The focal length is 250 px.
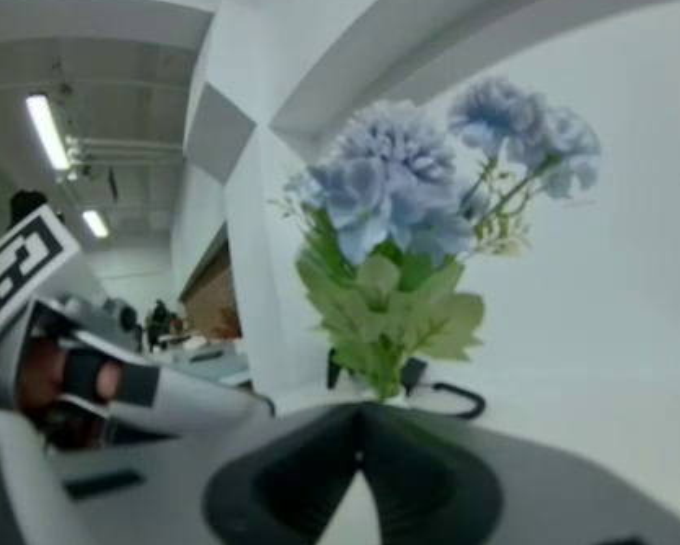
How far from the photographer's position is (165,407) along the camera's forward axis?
9.0 cm

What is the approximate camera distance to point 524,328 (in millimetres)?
338

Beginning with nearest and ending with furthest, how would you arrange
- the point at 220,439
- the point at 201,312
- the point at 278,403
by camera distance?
the point at 220,439, the point at 278,403, the point at 201,312

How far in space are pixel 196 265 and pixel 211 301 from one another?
1.364 ft

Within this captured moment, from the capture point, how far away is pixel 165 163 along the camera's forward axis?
2.531 metres

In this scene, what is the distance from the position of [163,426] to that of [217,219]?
1.393 m

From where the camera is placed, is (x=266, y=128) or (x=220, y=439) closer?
(x=220, y=439)

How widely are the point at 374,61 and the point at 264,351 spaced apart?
0.826 m

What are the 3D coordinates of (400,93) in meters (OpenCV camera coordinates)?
(0.133, -0.413, 0.487)

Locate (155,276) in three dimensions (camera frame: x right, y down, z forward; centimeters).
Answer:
(-373.7, 5.3, 438.1)

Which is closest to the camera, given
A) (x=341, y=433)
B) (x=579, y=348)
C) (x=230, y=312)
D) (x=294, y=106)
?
(x=341, y=433)

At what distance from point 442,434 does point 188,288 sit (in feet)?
13.188

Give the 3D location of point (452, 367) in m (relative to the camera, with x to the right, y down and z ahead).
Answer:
(0.225, 0.191, 0.442)

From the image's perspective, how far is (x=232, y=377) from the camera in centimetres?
88.1

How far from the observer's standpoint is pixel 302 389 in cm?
54.5

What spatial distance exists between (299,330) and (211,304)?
2.093 m

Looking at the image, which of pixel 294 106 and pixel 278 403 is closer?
pixel 278 403

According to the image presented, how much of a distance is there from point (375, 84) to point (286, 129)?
29.4 cm

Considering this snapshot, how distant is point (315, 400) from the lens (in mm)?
470

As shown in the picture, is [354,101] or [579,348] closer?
[579,348]

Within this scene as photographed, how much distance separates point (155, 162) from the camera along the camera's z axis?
95.42 inches

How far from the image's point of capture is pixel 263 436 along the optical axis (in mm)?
69

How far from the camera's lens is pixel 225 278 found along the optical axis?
1.751 metres
